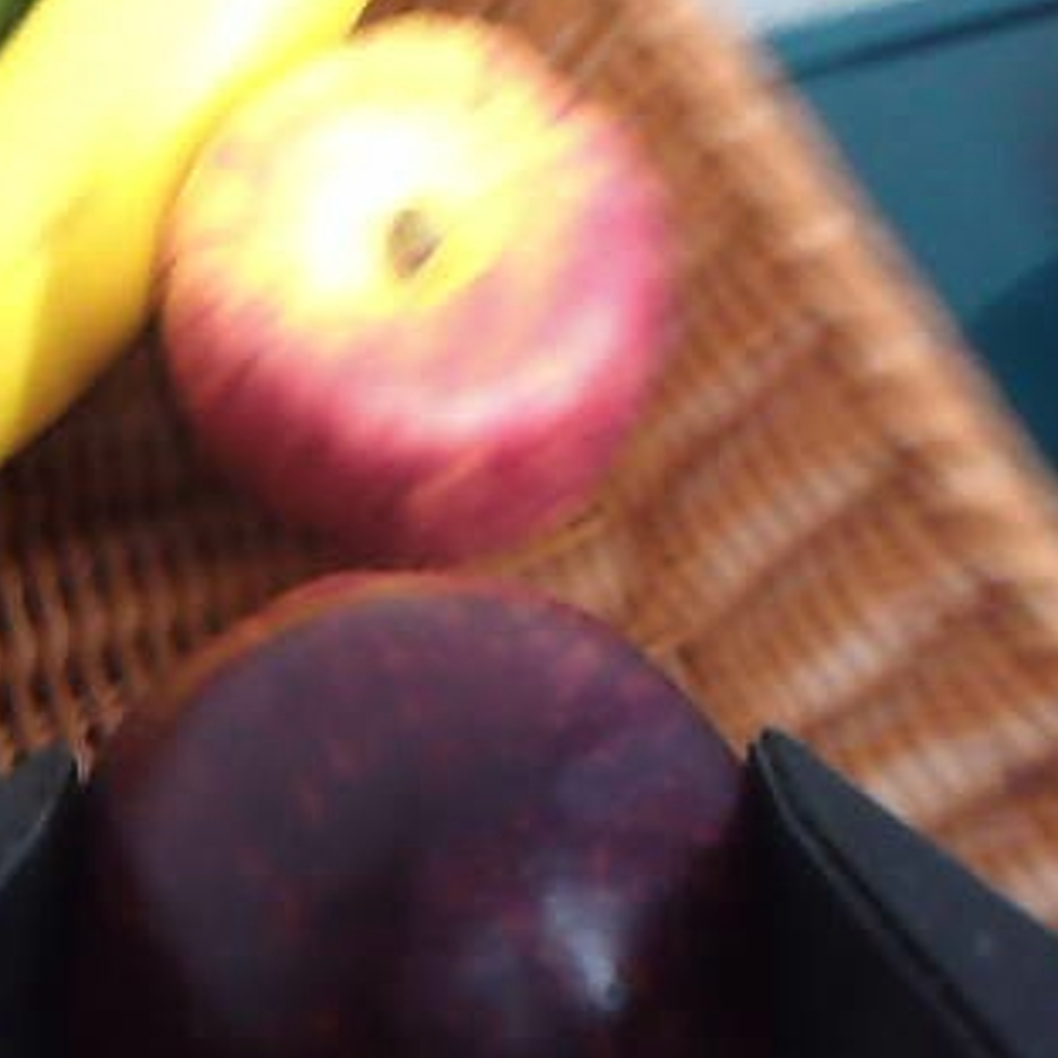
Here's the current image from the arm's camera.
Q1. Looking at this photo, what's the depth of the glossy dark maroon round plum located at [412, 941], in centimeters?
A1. 9.6 cm.

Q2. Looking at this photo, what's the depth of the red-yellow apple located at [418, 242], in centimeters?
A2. 19.4 cm.

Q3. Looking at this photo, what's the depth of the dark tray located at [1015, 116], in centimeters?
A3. 31.6 cm.

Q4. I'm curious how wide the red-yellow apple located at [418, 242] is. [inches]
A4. 2.6 in.

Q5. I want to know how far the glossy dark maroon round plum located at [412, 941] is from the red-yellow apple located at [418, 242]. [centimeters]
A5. 11.2 cm.

